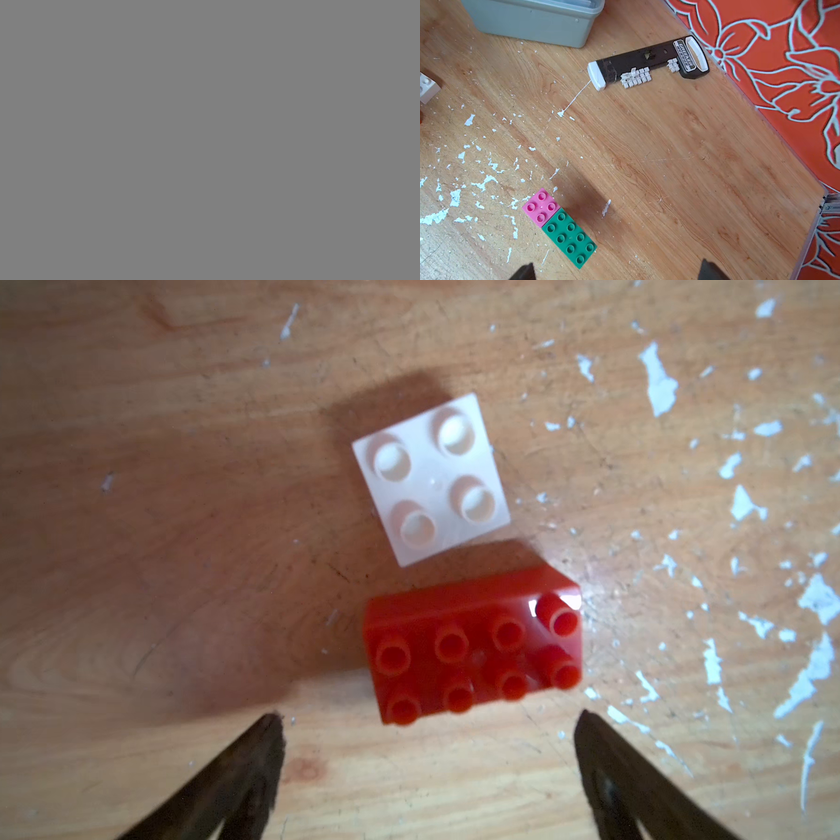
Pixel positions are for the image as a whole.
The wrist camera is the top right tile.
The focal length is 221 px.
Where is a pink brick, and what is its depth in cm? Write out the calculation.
Location: (541, 205)
Edge pixels: (531, 197), (551, 217)
Apparent size = sqrt((551 - 531)^2 + (217 - 197)^2) = 28 px
Actual size ≈ 3.1 cm
Distance from the camera = focal length * actual size / apparent size = 221 * 3.1 / 28 = 24.5 cm
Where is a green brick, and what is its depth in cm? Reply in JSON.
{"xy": [570, 237], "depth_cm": 26.1}
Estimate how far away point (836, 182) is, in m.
0.549
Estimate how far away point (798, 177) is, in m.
0.532
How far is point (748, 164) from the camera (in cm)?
49.6
